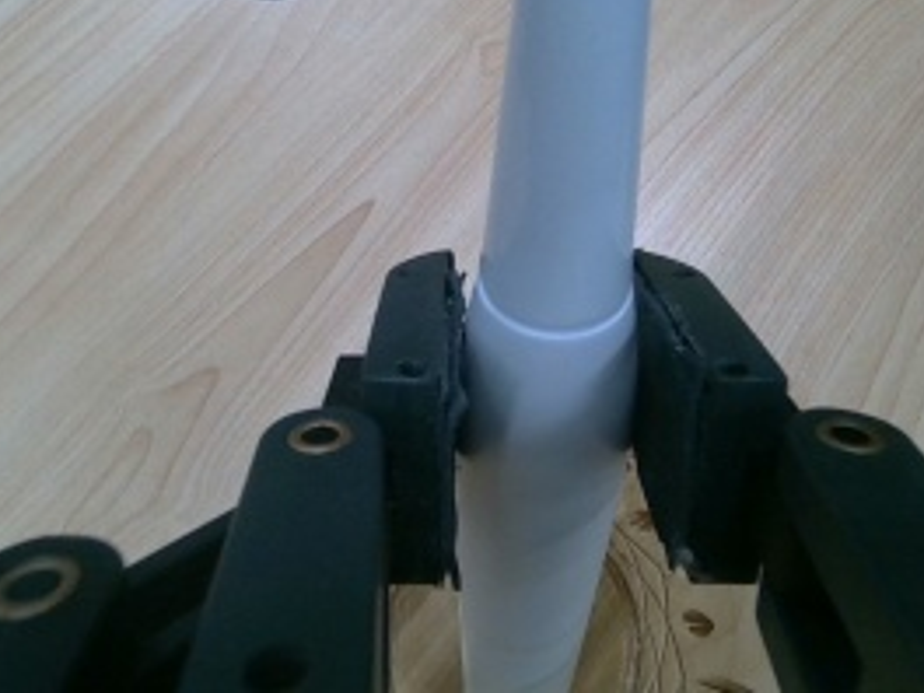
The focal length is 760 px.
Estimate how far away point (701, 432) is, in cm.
7.7
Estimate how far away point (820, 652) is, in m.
0.07
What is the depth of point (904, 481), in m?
0.07
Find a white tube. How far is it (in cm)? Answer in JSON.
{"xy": [551, 365], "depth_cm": 8.9}
